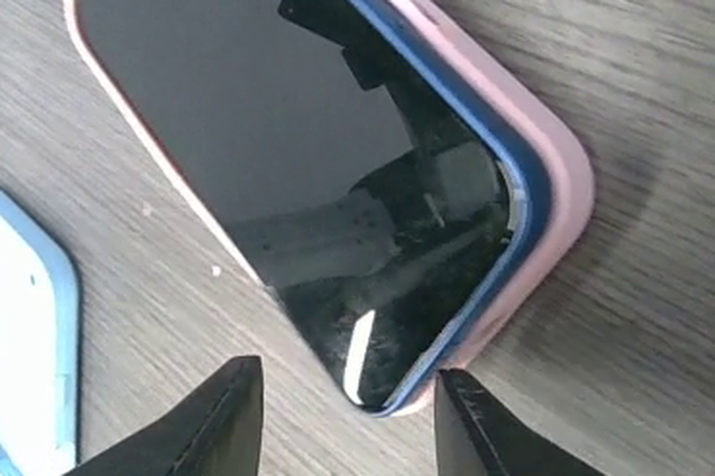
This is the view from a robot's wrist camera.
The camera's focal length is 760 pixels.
How much more forward travel do the fingers need to be level with the pink-cased phone at (560,153)? Answer in centimeters.

That'd be 1.6 centimetres.

Could you work out how far sideways the hand must move to line up with the pink-cased phone at (560,153)? Answer in centimeters.

About 3.6 centimetres to the right, I think.

